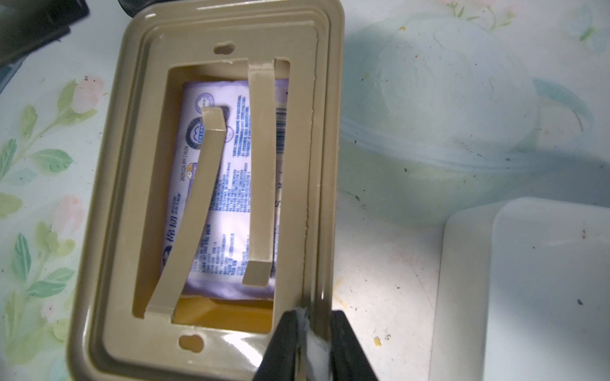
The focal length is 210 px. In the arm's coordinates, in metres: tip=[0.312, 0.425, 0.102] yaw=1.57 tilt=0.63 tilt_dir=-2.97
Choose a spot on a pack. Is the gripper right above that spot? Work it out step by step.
Pack: pixel (228, 184)
Spot straight below the gripper: (309, 319)
Gap right in the image ~ -0.050 m
Gap up in the image ~ 0.061 m
Image right, in the arm's axes = (cos(yaw), sin(yaw)) = (cos(1.57), sin(1.57)) = (0.001, 1.000)
Image up, in the arm's axes = (-sin(yaw), cos(yaw)) = (-1.000, 0.001)
Move = gap right * image right + gap up * image up = -0.050 * (0.001, 1.000) + 0.061 * (-1.000, 0.001) = (-0.061, -0.050) m
New position = tip + move = (0.312, 0.425) + (-0.061, -0.050) = (0.251, 0.375) m
Length of the move = sqrt((-0.061)**2 + (-0.050)**2) = 0.079 m
Lined up (within 0.02 m)? 0.079 >= 0.02, so no
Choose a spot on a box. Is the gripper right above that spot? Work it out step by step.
Box: pixel (109, 197)
Spot straight below the gripper: (309, 319)
Gap right in the image ~ -0.113 m
Gap up in the image ~ 0.052 m
Image right, in the arm's axes = (cos(yaw), sin(yaw)) = (cos(1.57), sin(1.57)) = (0.001, 1.000)
Image up, in the arm's axes = (-sin(yaw), cos(yaw)) = (-1.000, 0.001)
Move = gap right * image right + gap up * image up = -0.113 * (0.001, 1.000) + 0.052 * (-1.000, 0.001) = (-0.052, -0.113) m
New position = tip + move = (0.312, 0.425) + (-0.052, -0.113) = (0.260, 0.312) m
Length of the move = sqrt((-0.052)**2 + (-0.113)**2) = 0.124 m
Lined up (within 0.02 m)? 0.124 >= 0.02, so no
